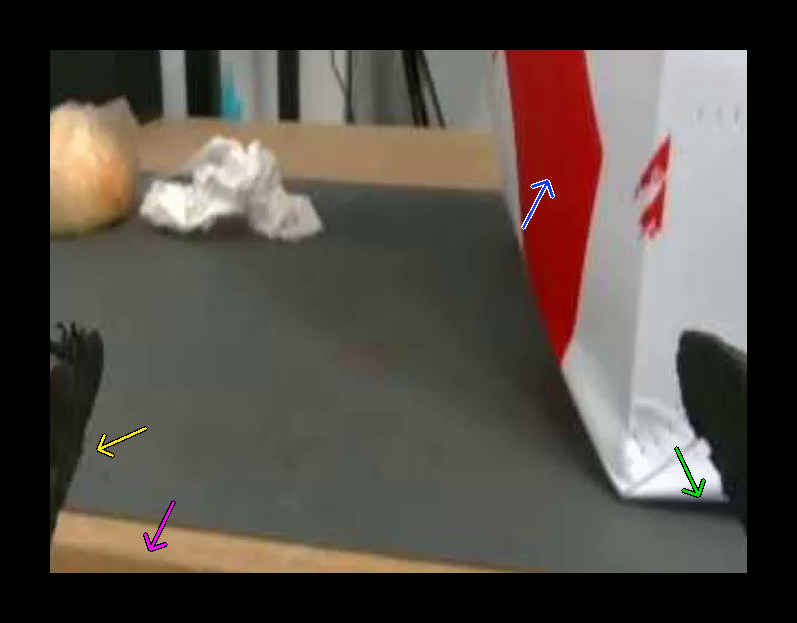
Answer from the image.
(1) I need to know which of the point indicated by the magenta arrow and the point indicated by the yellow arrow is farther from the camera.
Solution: The point indicated by the yellow arrow.
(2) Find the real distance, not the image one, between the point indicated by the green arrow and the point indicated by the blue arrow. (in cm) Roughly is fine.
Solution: ~10 cm.
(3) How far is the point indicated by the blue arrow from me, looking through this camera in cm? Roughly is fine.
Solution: ~27 cm.
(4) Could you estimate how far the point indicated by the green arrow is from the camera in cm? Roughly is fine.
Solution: ~25 cm.
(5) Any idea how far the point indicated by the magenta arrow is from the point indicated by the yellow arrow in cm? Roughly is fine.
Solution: ~5 cm.
